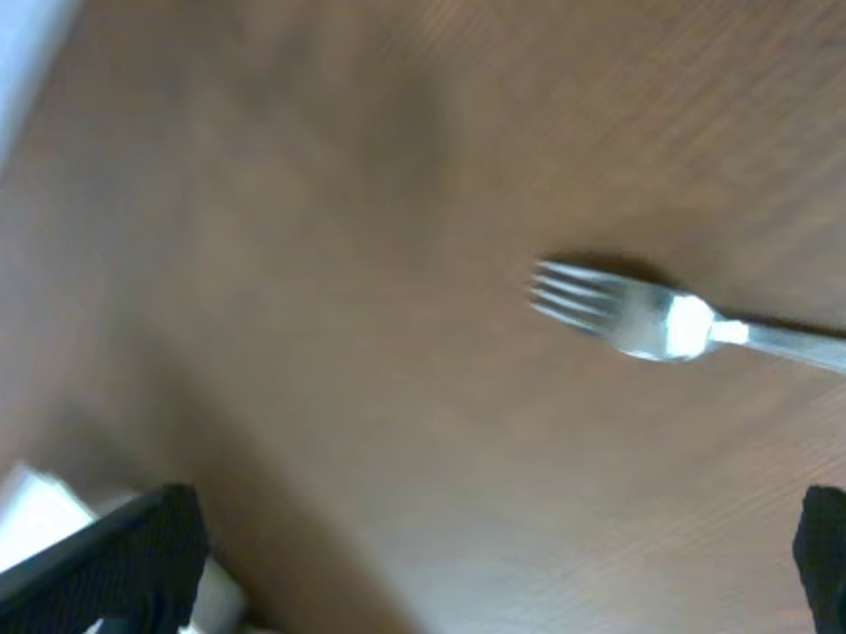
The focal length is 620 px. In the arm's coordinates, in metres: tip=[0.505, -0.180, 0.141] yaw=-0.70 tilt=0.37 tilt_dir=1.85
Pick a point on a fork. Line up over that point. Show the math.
Fork: pixel (655, 320)
Going straight down, the gripper lands at: (617, 299)
Gap right in the image ≈ 0.014 m
Gap up in the image ≈ -0.006 m
Image right, in the arm's axes = (cos(yaw), sin(yaw)) = (cos(-0.70), sin(-0.70)) = (0.765, -0.644)
Image up, in the arm's axes = (-sin(yaw), cos(yaw)) = (0.644, 0.765)
Move = gap right · image right + gap up · image up = 0.014 · (0.765, -0.644) + (-0.006) · (0.644, 0.765) = (0.007, -0.014) m
Goal = tip + move = (0.505, -0.180) + (0.007, -0.014) = (0.512, -0.194) m
Distance to move = √(0.007² + (-0.014)²) = 0.016 m
Already lined up (within 0.02 m)? 0.016 < 0.02, so yes
